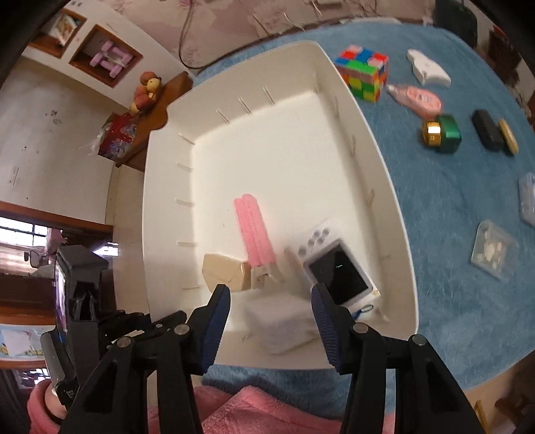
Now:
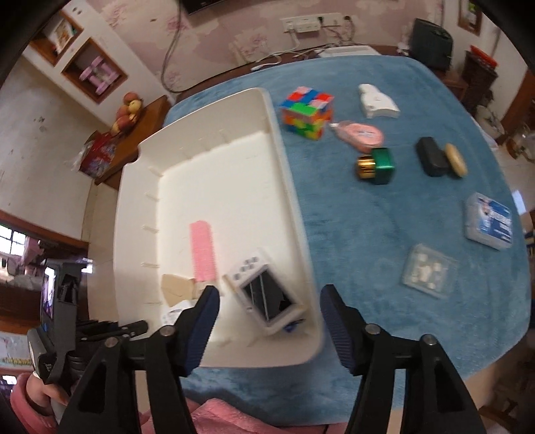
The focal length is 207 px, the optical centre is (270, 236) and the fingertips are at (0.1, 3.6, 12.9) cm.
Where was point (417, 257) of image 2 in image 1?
[483, 235]
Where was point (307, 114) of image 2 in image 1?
[367, 72]
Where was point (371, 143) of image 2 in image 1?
[432, 109]
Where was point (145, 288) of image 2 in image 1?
[182, 271]
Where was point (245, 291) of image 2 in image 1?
[311, 271]
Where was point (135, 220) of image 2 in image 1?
[165, 194]
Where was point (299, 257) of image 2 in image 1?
[373, 230]
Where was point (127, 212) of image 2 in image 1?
[157, 184]
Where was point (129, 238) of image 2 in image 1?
[161, 214]
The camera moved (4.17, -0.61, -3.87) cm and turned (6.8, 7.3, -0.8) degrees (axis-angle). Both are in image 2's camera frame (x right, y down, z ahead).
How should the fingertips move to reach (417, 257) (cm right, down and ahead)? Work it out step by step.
Match in image 1: (483, 235)
Lens distortion: too large to triangulate
Depth by eye ≈ 20.4 cm
Right of the camera ≈ 17.9 cm
Down from the camera ≈ 2.6 cm
From the fingertips = (right, down, depth) - fingertips = (17.9, 2.6, 20.4) - (0.1, 3.6, 12.9) = (17.8, -1.0, 7.5) cm
Between the fingers? no
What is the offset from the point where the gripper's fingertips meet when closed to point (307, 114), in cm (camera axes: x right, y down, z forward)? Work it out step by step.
Match in image 1: (367, 72)
Lens distortion: too large to triangulate
Depth by eye ≈ 23.2 cm
Right of the camera ≈ 4.8 cm
Down from the camera ≈ -15.9 cm
From the fingertips = (right, down, depth) - fingertips = (4.8, -15.9, 23.2) - (0.1, 3.6, 12.9) = (4.7, -19.5, 10.3) cm
Between the fingers? no
